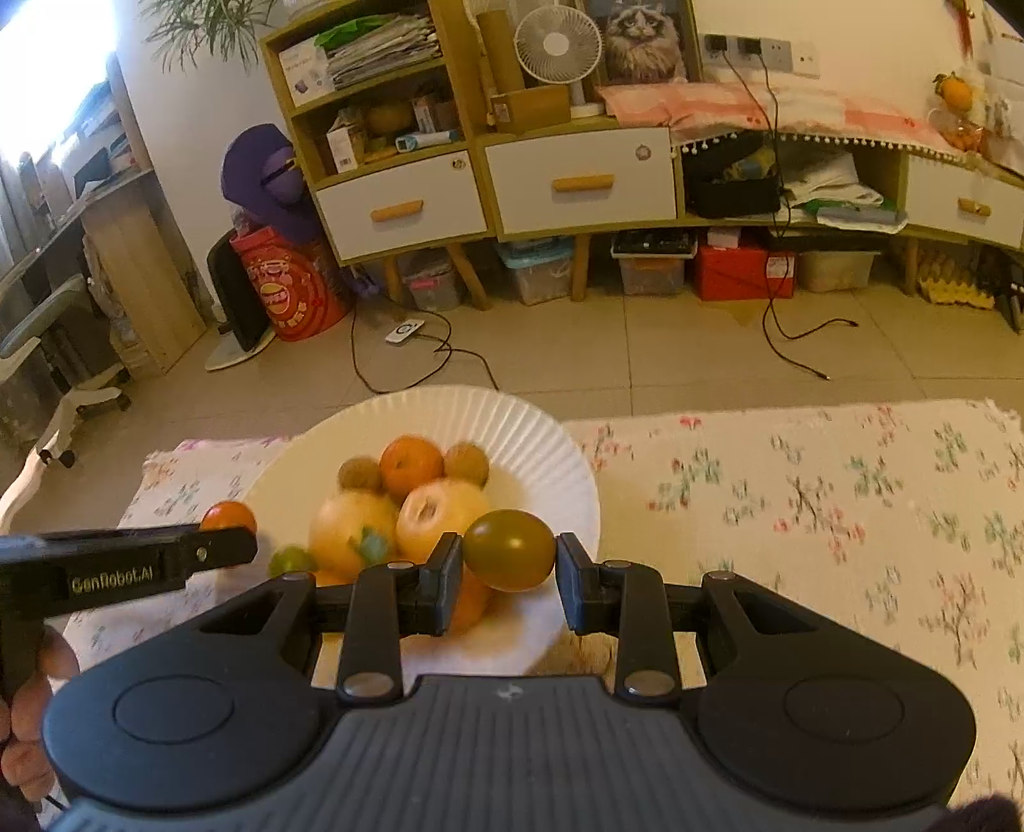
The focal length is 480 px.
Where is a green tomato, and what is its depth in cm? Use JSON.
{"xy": [510, 547], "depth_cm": 13.7}
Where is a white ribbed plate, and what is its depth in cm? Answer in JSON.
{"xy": [542, 475], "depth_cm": 24.5}
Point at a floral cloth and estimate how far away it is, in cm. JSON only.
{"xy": [887, 518], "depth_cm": 19.9}
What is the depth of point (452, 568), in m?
0.117
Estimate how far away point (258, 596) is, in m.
0.077
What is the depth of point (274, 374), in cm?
113.6
